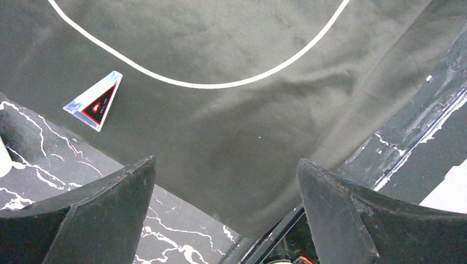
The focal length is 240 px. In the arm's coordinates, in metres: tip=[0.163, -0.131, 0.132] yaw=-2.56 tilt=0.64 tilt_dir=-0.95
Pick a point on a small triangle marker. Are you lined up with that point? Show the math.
Small triangle marker: pixel (90, 106)
Going straight down, the gripper lands at: (229, 125)
Offset right in the image ≈ -0.131 m
Offset up in the image ≈ 0.025 m
Image right, in the arm's axes = (cos(yaw), sin(yaw)) = (cos(-2.56), sin(-2.56)) = (-0.836, -0.549)
Image up, in the arm's axes = (-sin(yaw), cos(yaw)) = (0.549, -0.836)
Move = offset right * image right + offset up * image up = -0.131 * (-0.836, -0.549) + 0.025 * (0.549, -0.836) = (0.123, 0.051) m
Goal = tip + move = (0.163, -0.131) + (0.123, 0.051) = (0.286, -0.080) m
Distance to move = sqrt(0.123^2 + 0.051^2) = 0.133 m
Lined up (within 0.02 m)? 0.133 >= 0.02, so no
